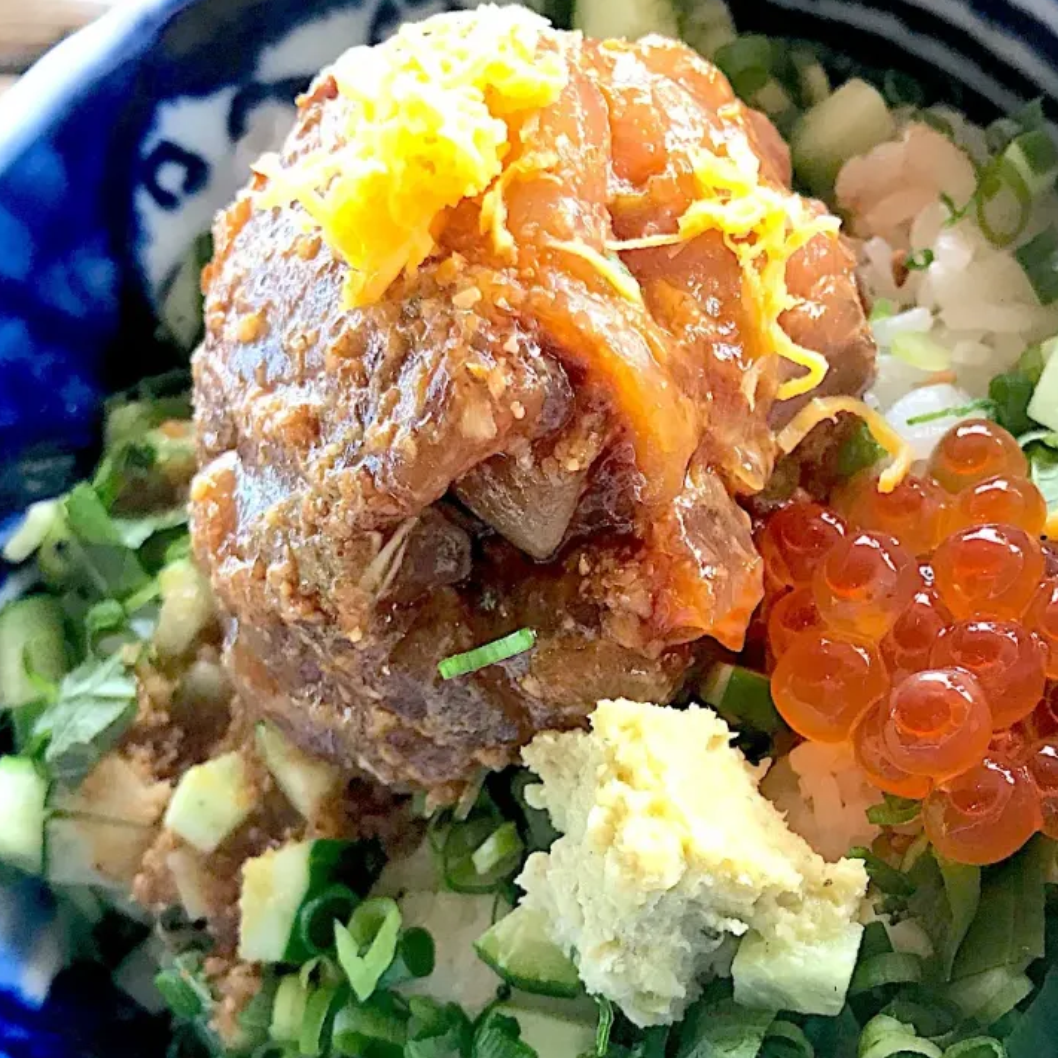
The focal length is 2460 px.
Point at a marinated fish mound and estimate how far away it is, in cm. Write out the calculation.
Pixel: (500, 386)
Edge pixels: (345, 764), (648, 37)
Apparent size = sqrt((648 - 345)^2 + (764 - 37)^2) = 788 px
Real size ≈ 6.3 cm
Depth = focal length * real size / apparent size = 2460 * 6.3 / 788 = 19.7 cm
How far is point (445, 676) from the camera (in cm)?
19.7
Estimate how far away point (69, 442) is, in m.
0.238
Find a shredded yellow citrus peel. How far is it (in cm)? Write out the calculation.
Pixel: (420, 137)
Edge pixels: (332, 247), (530, 11)
Apparent size = sqrt((530 - 332)^2 + (247 - 11)^2) = 308 px
Real size ≈ 2.3 cm
Depth = focal length * real size / apparent size = 2460 * 2.3 / 308 = 18.4 cm
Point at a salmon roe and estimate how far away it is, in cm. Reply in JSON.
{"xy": [999, 648], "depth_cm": 19.1}
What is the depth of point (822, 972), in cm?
18.8
